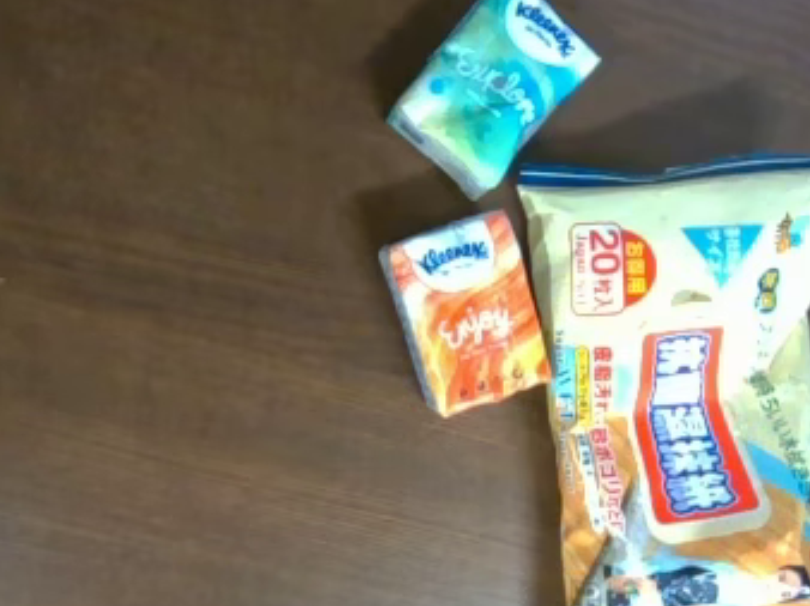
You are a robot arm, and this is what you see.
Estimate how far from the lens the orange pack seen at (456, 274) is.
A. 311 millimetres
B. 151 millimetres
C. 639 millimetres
A. 311 millimetres
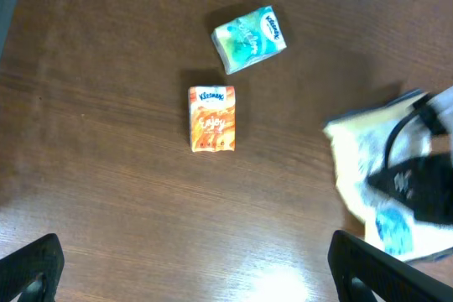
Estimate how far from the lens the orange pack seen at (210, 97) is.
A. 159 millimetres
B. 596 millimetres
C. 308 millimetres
C. 308 millimetres
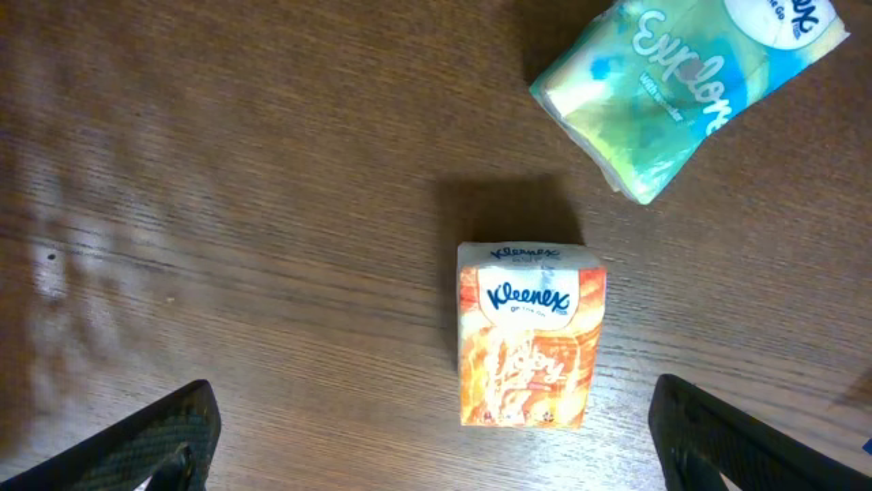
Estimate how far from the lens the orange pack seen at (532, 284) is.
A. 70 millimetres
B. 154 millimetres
B. 154 millimetres
